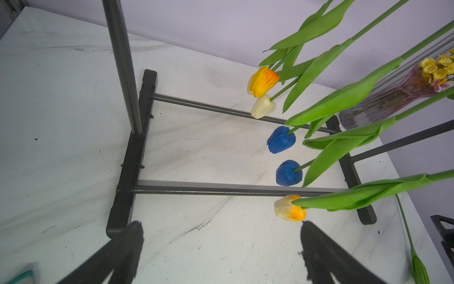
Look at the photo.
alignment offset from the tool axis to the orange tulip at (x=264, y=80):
6.2 centimetres right, then 5.4 centimetres up
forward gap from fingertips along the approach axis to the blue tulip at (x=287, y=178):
13.3 centimetres
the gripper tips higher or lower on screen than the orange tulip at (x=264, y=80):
lower
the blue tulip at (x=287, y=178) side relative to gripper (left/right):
right
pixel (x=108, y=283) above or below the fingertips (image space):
below
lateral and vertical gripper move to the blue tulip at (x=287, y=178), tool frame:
10.0 centimetres right, then 7.2 centimetres down
